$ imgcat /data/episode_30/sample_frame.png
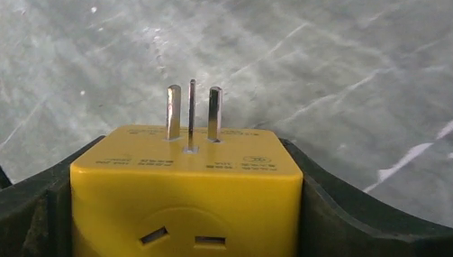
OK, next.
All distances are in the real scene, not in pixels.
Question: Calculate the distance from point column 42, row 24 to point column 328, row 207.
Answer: 19 centimeters

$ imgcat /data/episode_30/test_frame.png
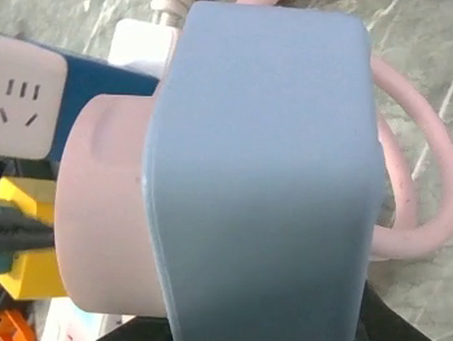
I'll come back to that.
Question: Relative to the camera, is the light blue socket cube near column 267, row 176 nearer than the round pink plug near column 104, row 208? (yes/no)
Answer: Yes

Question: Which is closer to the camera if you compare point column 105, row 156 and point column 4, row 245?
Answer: Point column 105, row 156

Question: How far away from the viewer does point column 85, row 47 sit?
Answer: 52 centimeters

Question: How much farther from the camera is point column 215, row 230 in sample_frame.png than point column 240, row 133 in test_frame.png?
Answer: 3 centimeters

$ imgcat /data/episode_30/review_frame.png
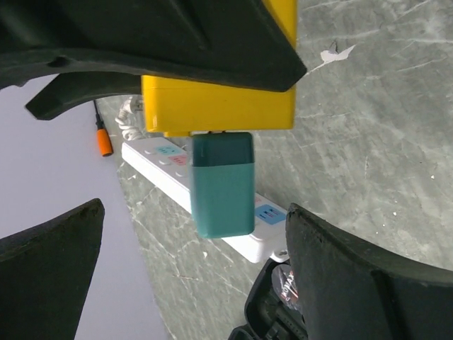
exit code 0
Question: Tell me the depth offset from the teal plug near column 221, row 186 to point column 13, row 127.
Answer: 49 centimeters

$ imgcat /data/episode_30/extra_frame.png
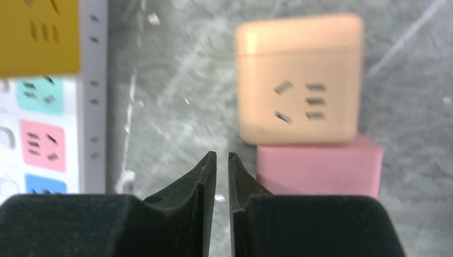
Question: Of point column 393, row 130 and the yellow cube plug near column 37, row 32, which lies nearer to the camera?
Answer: The yellow cube plug near column 37, row 32

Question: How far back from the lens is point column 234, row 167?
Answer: 11 centimeters

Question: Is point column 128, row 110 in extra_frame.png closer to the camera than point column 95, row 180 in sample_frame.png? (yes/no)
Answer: No

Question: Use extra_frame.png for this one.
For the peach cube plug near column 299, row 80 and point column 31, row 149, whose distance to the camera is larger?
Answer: Point column 31, row 149

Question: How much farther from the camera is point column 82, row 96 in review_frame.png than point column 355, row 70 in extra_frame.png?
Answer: 6 centimeters

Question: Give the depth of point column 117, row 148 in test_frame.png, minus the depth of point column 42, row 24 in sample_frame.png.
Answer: -12 centimeters

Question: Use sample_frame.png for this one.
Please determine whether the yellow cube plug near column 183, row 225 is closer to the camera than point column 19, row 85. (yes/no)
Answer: Yes

